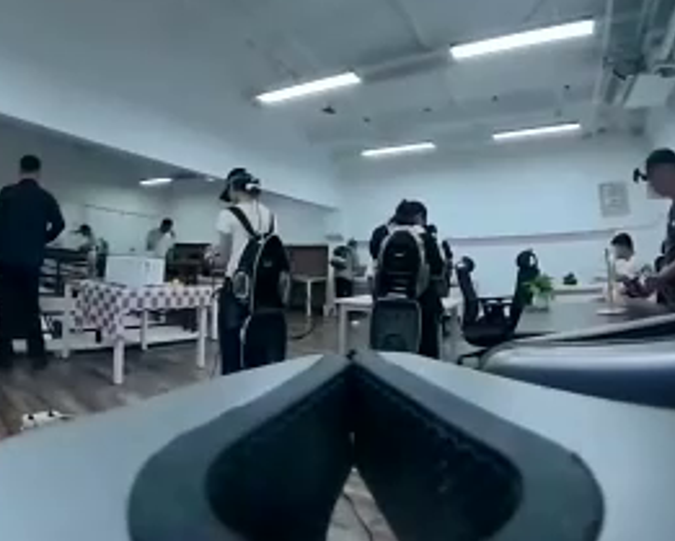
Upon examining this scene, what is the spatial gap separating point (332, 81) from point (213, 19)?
5.142 feet

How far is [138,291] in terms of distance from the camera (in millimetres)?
3019

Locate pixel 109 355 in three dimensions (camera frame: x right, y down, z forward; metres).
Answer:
(-2.143, 0.906, 3.556)

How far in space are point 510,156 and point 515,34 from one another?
2.967 meters

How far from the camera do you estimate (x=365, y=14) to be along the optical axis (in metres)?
3.381

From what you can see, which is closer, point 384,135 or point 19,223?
point 19,223

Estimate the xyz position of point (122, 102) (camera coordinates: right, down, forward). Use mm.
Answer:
(-2349, -1692, 3607)

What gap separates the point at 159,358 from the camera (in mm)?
3771

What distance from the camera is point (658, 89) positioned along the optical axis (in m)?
3.175

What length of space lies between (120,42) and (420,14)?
3.285m

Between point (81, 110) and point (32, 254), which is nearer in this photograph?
point (32, 254)

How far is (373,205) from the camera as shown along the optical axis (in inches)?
230.46

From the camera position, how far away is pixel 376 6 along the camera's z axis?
3.258 m

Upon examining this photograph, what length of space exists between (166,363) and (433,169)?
14.172 ft

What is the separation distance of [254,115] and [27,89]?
3.146 m

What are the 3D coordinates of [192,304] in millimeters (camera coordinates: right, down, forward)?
(-1313, 343, 3550)

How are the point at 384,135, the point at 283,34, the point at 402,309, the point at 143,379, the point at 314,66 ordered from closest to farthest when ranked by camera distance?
the point at 402,309
the point at 143,379
the point at 283,34
the point at 314,66
the point at 384,135

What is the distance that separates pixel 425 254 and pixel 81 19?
3.983 m

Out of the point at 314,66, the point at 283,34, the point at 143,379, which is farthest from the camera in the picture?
the point at 314,66

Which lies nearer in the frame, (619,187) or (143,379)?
(143,379)

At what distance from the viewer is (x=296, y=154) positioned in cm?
618.6

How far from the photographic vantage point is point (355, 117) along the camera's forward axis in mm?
5701

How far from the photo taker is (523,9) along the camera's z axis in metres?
3.103
